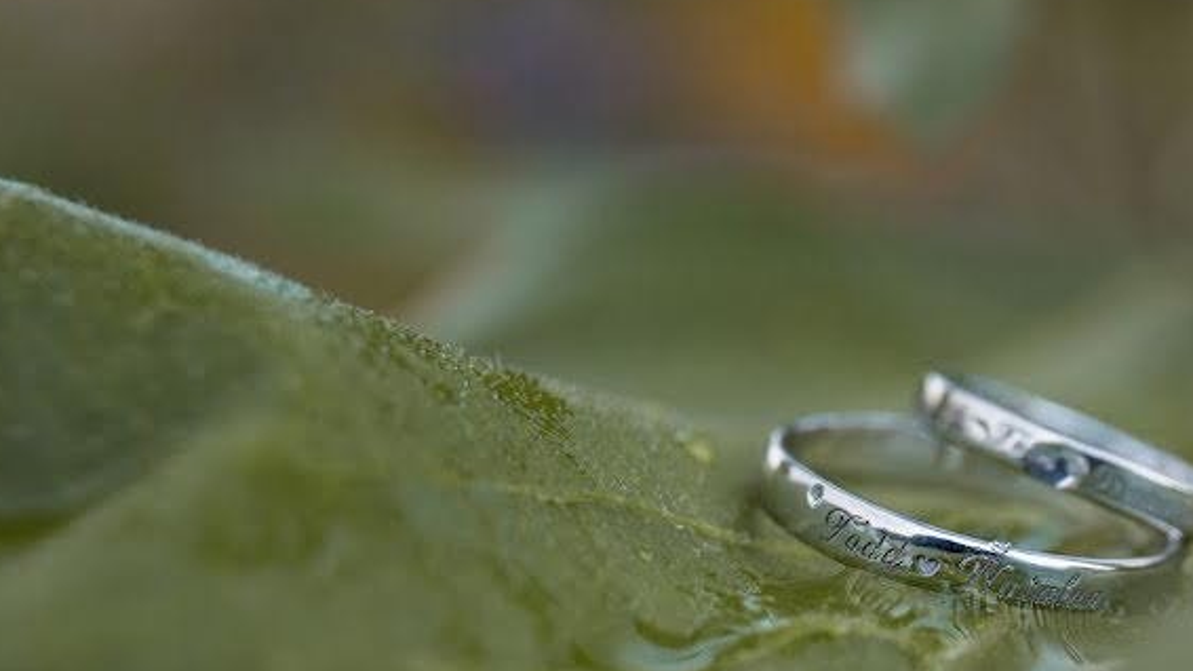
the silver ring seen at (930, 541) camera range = 142 millimeters
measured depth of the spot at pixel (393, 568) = 109 millimeters
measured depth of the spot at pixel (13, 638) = 102 millimeters
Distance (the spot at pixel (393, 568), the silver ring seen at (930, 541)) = 39 millimeters
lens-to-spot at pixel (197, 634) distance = 104 millimeters
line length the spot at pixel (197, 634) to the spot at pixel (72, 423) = 13 millimeters
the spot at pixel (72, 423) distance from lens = 111 millimeters
